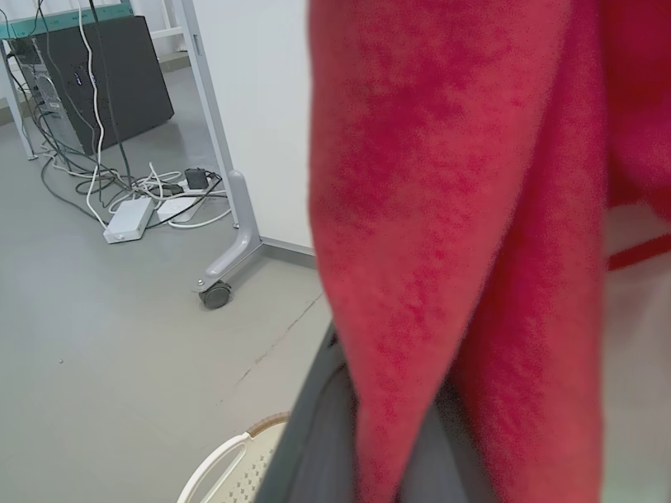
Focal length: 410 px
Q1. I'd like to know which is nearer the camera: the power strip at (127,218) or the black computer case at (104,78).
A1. power strip

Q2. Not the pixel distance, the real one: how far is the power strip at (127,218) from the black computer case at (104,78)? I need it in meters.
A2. 0.84

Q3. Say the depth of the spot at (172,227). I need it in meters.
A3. 1.22

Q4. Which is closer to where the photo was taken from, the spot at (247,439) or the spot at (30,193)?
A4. spot at (247,439)

